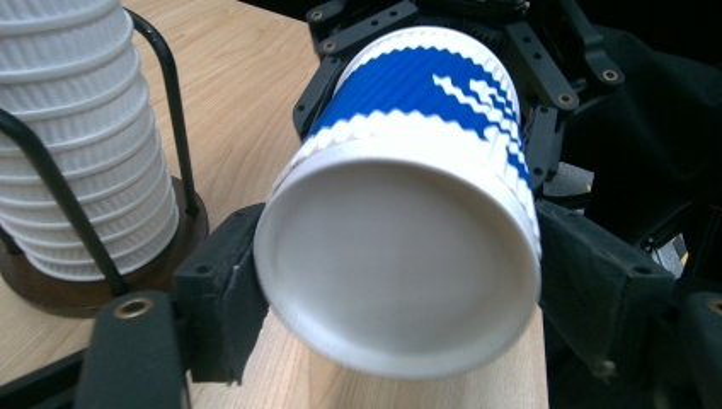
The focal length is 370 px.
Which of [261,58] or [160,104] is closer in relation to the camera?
[160,104]

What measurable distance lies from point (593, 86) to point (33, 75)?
196mm

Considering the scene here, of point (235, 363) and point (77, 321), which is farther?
point (77, 321)

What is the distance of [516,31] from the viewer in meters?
0.15

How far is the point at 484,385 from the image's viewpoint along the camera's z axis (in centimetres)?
20.7

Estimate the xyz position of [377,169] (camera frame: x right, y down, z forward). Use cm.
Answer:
(0.3, -0.6, 6.4)

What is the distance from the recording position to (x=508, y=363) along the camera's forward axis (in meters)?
0.22

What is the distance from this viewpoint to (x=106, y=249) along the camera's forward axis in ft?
0.59

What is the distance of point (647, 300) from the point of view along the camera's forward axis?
0.208 ft

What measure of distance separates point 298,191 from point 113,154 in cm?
13.0

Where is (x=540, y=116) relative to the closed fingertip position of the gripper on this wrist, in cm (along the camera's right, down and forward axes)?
(5.4, -3.8, 1.9)

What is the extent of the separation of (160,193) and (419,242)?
175mm

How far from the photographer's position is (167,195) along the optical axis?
20.6 cm

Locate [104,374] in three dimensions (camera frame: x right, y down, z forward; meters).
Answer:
(-0.035, 0.024, 0.051)

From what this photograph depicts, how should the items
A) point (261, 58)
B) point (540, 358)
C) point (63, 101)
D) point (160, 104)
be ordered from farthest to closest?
point (261, 58), point (160, 104), point (540, 358), point (63, 101)

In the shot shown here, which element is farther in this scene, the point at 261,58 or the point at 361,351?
the point at 261,58

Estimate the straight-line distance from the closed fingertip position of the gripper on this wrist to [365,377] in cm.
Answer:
12.4

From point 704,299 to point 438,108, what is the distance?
0.06m

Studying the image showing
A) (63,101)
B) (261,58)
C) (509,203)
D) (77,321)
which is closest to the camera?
(509,203)

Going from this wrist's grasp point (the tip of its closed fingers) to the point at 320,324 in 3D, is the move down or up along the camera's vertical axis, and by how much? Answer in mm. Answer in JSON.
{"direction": "down", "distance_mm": 20}

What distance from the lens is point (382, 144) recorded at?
64 mm

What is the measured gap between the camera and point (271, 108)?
35.9 centimetres

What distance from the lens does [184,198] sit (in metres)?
0.23

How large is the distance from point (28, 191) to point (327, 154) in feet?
0.50

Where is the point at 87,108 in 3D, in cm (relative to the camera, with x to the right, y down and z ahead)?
(-10.2, -3.6, 13.7)

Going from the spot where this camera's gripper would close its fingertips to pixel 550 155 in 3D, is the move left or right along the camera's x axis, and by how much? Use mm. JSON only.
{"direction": "right", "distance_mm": 55}
